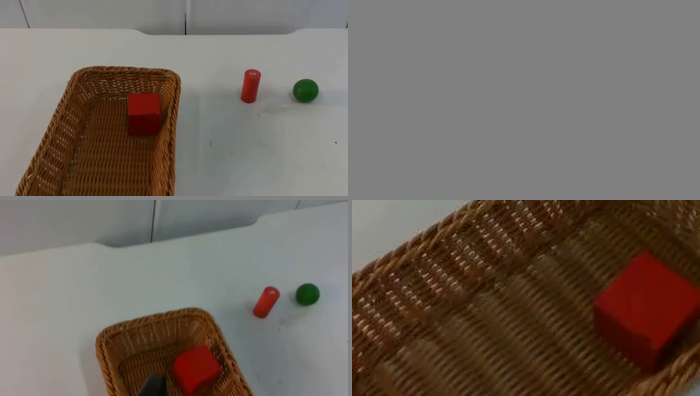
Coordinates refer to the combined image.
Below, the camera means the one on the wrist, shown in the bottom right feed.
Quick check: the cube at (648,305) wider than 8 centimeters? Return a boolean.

false

